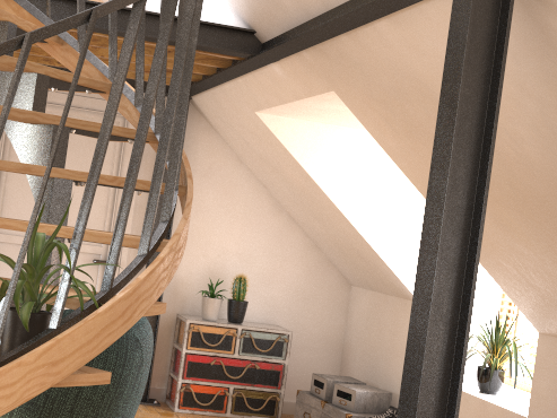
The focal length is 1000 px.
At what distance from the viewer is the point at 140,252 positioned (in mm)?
3564

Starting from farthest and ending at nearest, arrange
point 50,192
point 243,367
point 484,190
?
1. point 243,367
2. point 50,192
3. point 484,190

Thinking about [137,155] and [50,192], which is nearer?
[137,155]

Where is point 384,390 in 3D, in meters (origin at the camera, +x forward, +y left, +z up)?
(7.17, -0.74, -1.28)

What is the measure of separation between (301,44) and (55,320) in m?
2.25

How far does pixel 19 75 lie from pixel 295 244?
17.0ft

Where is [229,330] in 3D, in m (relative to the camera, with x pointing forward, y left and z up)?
(7.50, 0.37, -0.91)

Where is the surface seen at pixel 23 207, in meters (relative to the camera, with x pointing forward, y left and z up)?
(7.38, 1.92, 0.01)

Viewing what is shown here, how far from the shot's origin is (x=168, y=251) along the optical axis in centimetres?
359

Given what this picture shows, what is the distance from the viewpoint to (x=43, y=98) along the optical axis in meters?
4.37

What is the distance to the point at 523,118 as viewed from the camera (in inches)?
155

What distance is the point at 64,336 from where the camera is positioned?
10.2 ft

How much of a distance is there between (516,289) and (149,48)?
250 cm

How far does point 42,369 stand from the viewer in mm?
3062

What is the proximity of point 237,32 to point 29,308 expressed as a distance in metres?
2.71

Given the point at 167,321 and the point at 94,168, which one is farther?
the point at 167,321

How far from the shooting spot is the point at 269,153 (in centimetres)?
709

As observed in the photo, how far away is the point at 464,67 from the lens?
310cm

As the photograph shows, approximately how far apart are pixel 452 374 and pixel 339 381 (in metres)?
4.20

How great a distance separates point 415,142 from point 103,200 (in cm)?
332

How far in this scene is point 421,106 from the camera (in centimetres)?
455

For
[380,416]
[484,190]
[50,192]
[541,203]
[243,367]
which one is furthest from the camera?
[243,367]

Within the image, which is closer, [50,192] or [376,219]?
[50,192]
